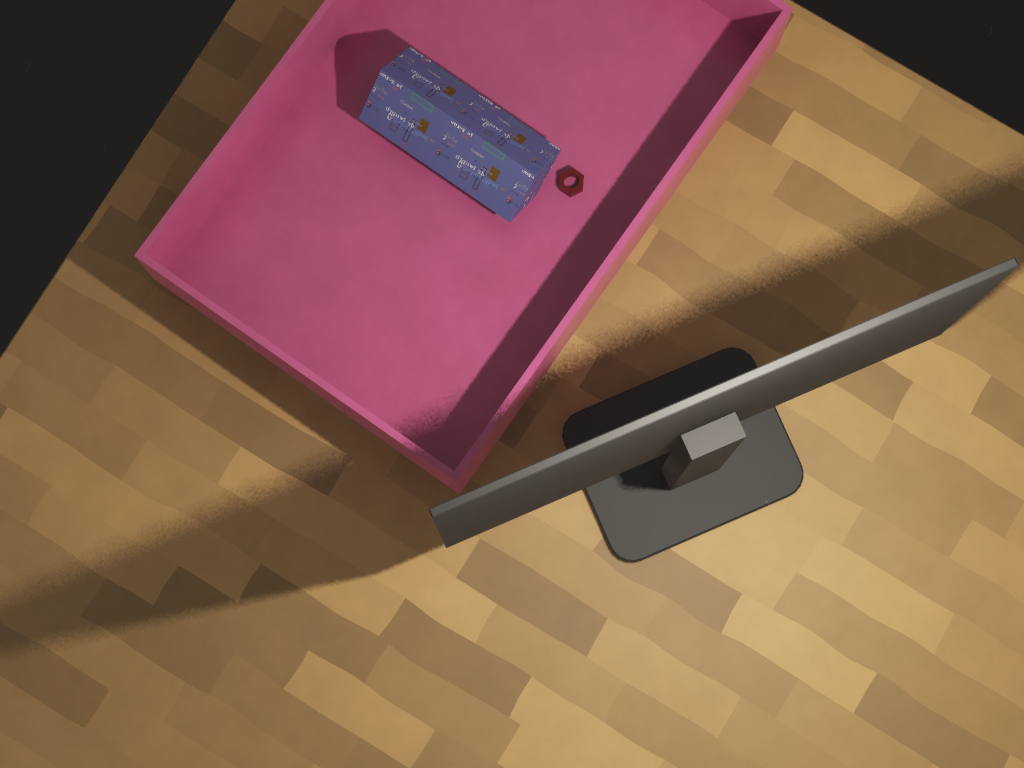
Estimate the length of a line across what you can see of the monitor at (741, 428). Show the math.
Real size: about 16.8 cm
Edges: (710, 355), (773, 502)
Size in the image = sqrt((773 - 710)^2 + (502 - 355)^2) = 160 px
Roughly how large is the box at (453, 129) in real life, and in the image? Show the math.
Real size: about 20.5 cm
Edges: (377, 78), (539, 188)
Size in the image = sqrt((539 - 377)^2 + (188 - 78)^2) = 196 px
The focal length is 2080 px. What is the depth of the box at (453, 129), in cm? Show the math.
Distance = focal length * real size / size in the image = 2080 * 20.5 / 196 = 217.6 cm
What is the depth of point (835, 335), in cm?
173.3
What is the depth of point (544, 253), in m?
2.225
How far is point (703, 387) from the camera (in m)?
2.195
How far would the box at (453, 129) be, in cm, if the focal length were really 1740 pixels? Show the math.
Distance = focal length * real size / size in the image = 1740 * 20.5 / 196 = 182.0 cm
